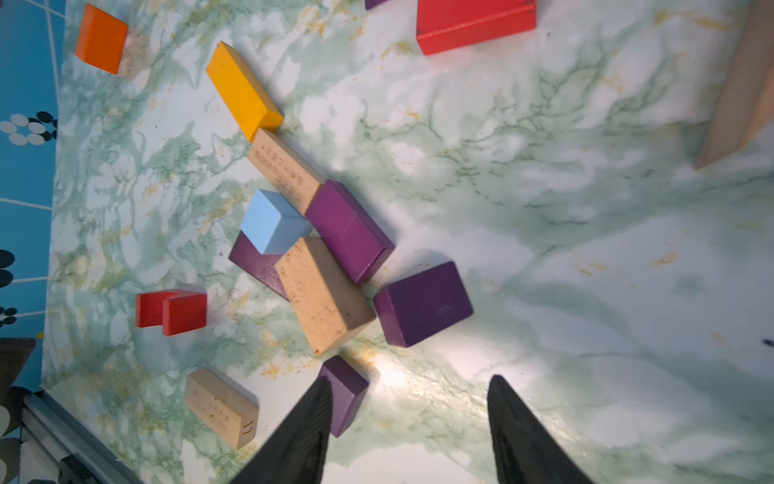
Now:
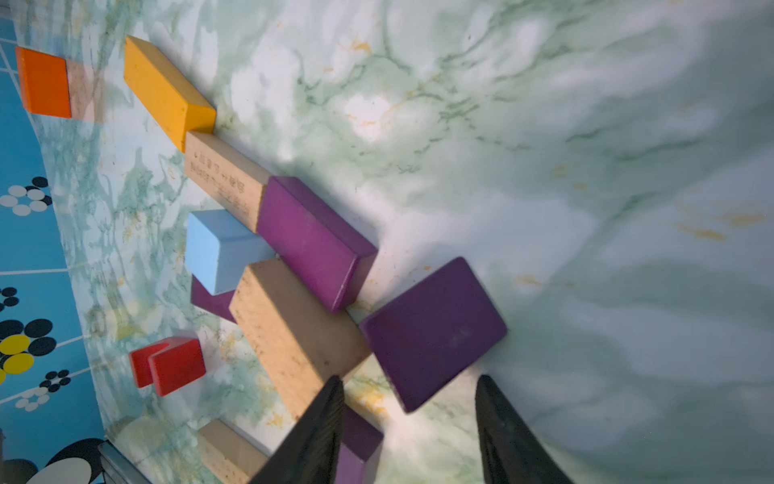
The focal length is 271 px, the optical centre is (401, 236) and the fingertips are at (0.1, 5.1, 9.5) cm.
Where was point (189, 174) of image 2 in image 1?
[250, 159]
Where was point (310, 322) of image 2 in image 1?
[338, 286]
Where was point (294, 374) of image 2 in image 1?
[323, 318]
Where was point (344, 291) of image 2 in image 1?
[367, 269]
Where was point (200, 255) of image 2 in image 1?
[259, 222]
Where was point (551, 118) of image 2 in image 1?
[518, 192]
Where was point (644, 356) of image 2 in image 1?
[548, 336]
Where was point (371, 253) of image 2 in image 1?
[391, 247]
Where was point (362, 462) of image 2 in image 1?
[353, 396]
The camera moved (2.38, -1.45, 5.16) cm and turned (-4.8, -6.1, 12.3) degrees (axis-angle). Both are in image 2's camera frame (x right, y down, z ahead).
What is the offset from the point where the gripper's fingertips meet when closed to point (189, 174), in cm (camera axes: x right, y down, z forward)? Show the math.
Match in image 1: (250, 159)
Lens distortion: small
With the camera's turn undone = (250, 159) rotated by (4.8, 6.1, -12.3) degrees = (268, 169)
Shift in x = 268 − 189 = 79 px
Pixels from centre = 268 − 401 = -133 px
Depth = (focal length × move right − pixels from centre × move ahead) ÷ shift = (271 × 2.38 − (-133) × 5.16) ÷ 79 = (644.98 − (-686.28)) ÷ 79 = 1331.26 ÷ 79 = 16.9 cm
Right of the camera ≈ -13.4 cm
Down from the camera ≈ -3.6 cm
From the fingertips = (right, down, depth) − fingertips = (-13.4, -3.6, 16.9) − (0.1, 5.1, 9.5) = (-13.5, -8.7, 7.4) cm
Would the fingertips close on that exact spot? no
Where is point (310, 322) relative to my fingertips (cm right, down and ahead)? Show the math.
Match in image 1: (338, 286)
Lens distortion: small
With the camera's turn undone = (338, 286) rotated by (4.8, 6.1, -12.3) degrees = (377, 271)
Shift in x = 377 − 310 = 67 px
Pixels from centre = 377 − 401 = -24 px
Depth = (focal length × move right − pixels from centre × move ahead) ÷ shift = (271 × 2.38 − (-24) × 5.16) ÷ 67 = (644.98 − (-123.84)) ÷ 67 = 768.82 ÷ 67 = 11.5 cm
Right of the camera ≈ -3.9 cm
Down from the camera ≈ 3.4 cm
From the fingertips = (right, down, depth) − fingertips = (-3.9, 3.4, 11.5) − (0.1, 5.1, 9.5) = (-4.0, -1.7, 2.0) cm
Would the fingertips close on that exact spot? no
